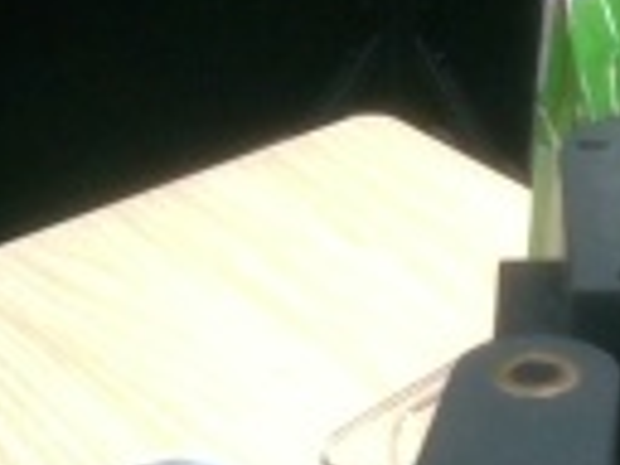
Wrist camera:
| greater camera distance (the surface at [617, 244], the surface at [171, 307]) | the surface at [171, 307] |
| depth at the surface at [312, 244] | 59.2 cm |
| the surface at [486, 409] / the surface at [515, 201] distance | 55.7 cm |
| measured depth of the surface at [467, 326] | 52.2 cm |
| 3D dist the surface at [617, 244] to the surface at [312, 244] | 51.1 cm |
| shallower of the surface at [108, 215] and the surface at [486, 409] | the surface at [486, 409] |
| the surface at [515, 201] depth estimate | 61.2 cm |
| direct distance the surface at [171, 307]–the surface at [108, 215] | 9.9 cm |
